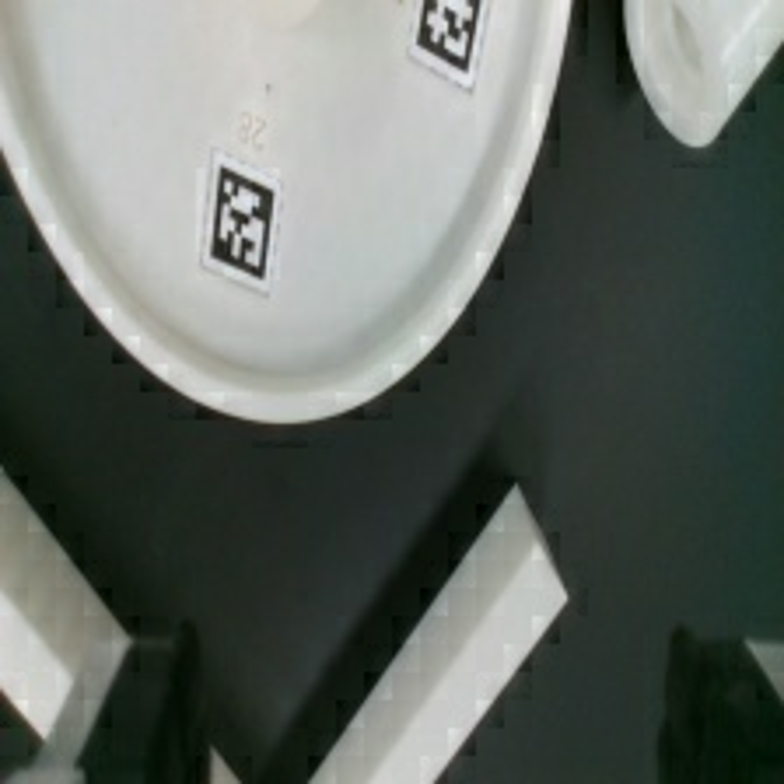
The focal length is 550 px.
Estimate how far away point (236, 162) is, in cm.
20.4
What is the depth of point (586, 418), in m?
0.242
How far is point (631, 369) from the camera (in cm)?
23.9
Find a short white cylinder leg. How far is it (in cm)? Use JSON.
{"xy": [708, 78], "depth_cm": 17.6}
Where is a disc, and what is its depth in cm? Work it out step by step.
Position in the image: (274, 208)
Opposite edges: (33, 211), (512, 211)
Size in pixels = 512 - 33 = 479 px
Actual size ≈ 16.9 cm
Distance = focal length * actual size / size in pixels = 550 * 16.9 / 479 = 19.4 cm
